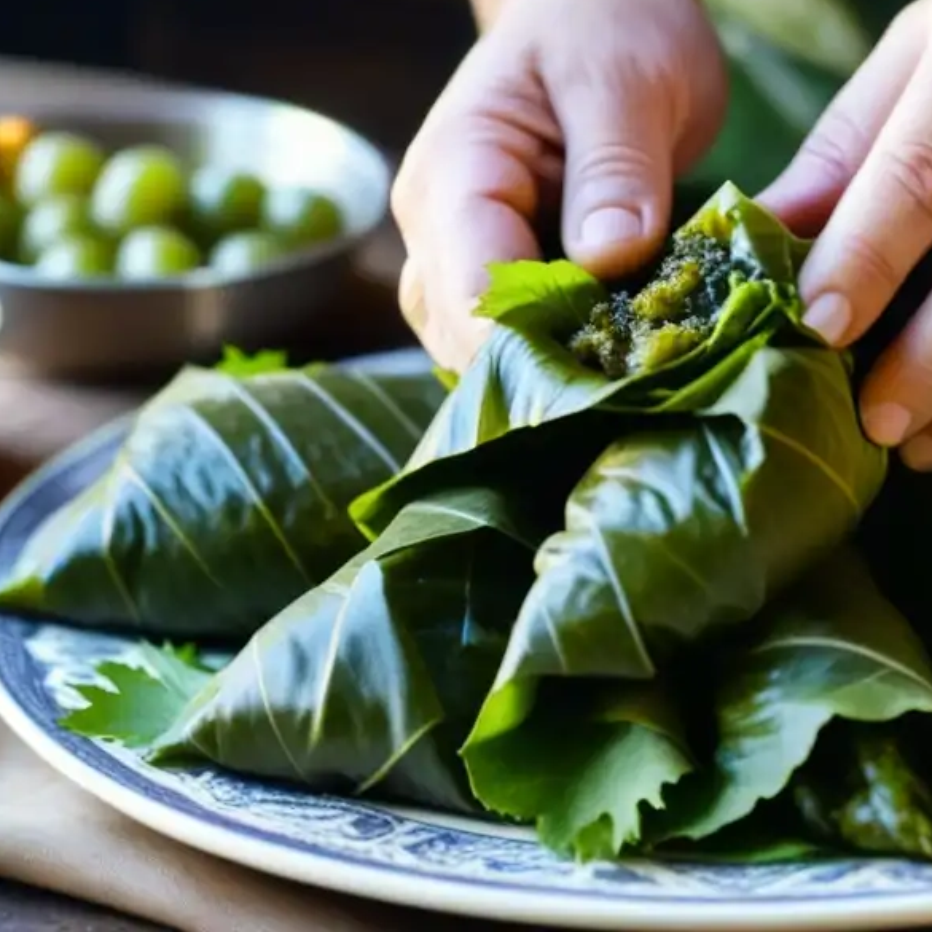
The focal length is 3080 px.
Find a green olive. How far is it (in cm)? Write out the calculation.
Position in the image: (139, 190)
Edges: (91, 215), (180, 166)
Size in the image = √((180 - 91)² + (215 - 166)²) = 102 px
Physical size ≈ 2.2 cm
Depth = focal length · physical size / size in the image = 3080 · 2.2 / 102 = 66.4 cm
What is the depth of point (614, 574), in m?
0.42
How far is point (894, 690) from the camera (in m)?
0.42
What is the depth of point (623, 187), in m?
0.47
